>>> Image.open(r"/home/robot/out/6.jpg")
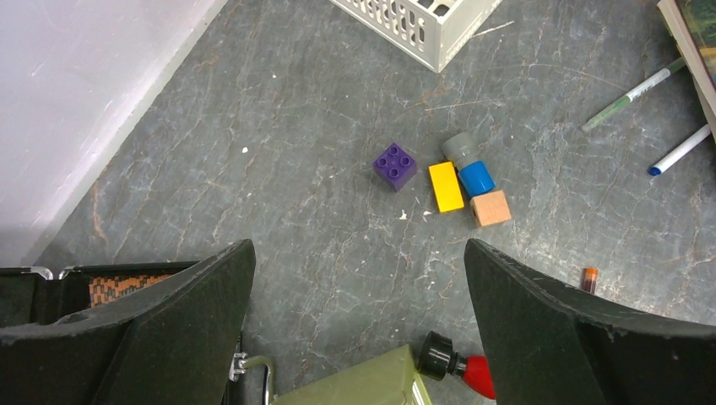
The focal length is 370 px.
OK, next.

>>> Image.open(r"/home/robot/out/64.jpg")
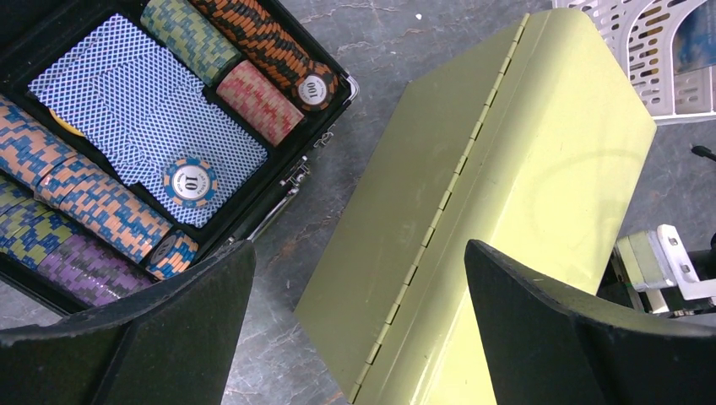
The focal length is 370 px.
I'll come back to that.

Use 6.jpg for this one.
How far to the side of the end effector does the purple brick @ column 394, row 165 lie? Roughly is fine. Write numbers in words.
right: three centimetres

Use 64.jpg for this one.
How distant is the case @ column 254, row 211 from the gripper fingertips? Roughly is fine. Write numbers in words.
twenty centimetres

